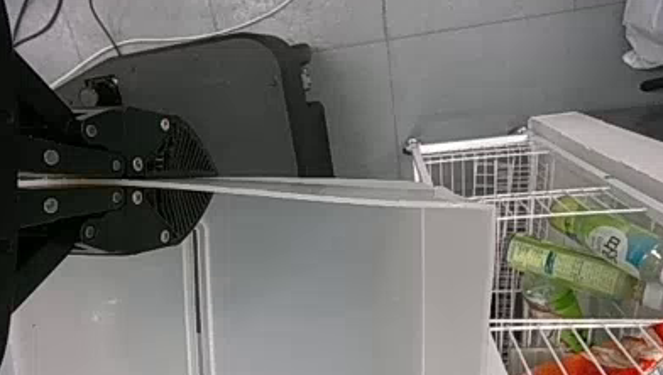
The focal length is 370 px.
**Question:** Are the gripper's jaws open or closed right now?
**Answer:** The gripper's jaws are closed on the edge of a white panel.

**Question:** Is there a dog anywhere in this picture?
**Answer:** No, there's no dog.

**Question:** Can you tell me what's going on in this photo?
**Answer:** A black gripper holds the edge of a white panel, with green bottles and some orange items in white wire baskets to the right and a grey tiled floor behind.

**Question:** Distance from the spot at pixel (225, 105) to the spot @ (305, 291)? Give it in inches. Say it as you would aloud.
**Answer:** nineteen inches

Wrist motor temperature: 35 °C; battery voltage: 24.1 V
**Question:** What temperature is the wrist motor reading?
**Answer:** 35 °C

